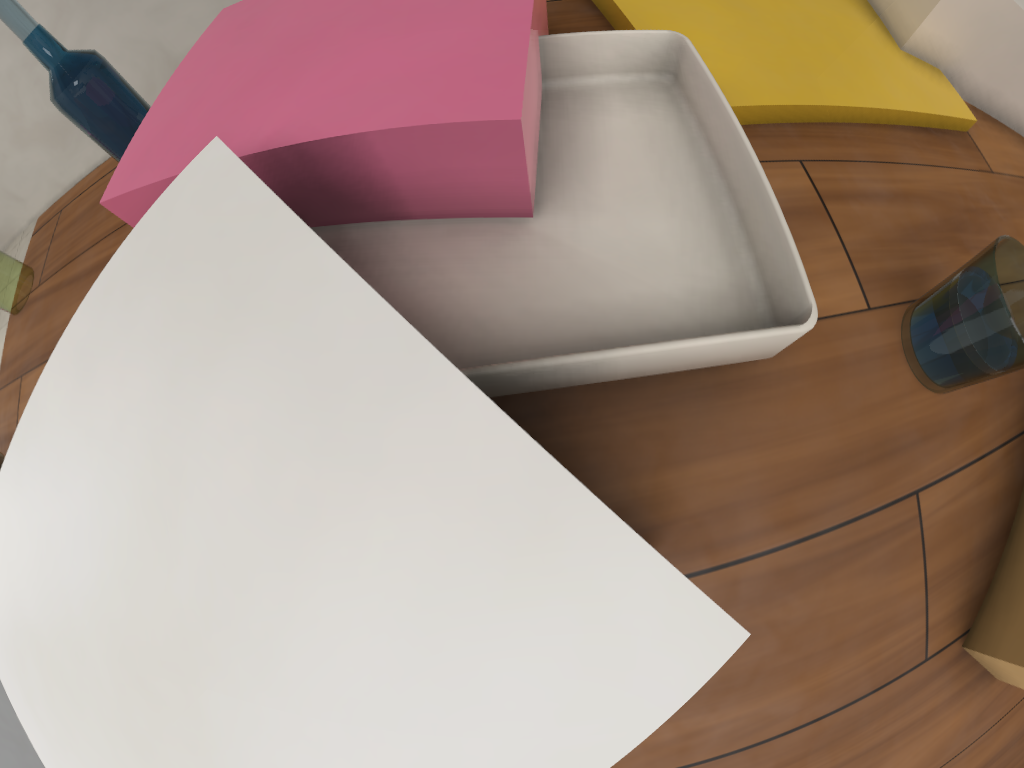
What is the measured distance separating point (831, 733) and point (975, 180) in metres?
0.486

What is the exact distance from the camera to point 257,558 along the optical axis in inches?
3.92

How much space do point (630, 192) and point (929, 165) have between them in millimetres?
318

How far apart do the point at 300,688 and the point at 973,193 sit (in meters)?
0.567

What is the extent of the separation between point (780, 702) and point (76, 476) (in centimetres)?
35.6

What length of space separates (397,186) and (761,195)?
0.594 ft

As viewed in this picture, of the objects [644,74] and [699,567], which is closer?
[699,567]

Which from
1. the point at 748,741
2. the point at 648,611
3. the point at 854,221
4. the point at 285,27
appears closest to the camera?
the point at 648,611

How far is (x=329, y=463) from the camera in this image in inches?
4.08

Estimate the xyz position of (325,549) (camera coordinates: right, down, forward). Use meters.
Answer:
(-0.045, 0.040, 0.099)

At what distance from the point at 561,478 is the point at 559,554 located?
0.055ft

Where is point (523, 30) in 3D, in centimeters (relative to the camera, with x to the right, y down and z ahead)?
(0.6, -17.5, 17.6)

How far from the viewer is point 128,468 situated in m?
0.111

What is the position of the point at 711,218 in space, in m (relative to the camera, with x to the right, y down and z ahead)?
(0.109, -0.091, 0.220)

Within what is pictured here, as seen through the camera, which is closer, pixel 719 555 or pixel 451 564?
pixel 451 564

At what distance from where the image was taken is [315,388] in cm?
10.9

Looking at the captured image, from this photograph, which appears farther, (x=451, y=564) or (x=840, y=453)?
(x=840, y=453)

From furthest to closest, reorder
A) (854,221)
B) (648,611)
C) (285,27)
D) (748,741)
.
(854,221), (285,27), (748,741), (648,611)

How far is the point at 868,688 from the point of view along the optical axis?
0.169m

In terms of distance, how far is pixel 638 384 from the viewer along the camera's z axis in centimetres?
23.0

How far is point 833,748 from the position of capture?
0.162 metres

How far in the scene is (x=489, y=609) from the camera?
92 mm

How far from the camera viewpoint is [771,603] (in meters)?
0.194
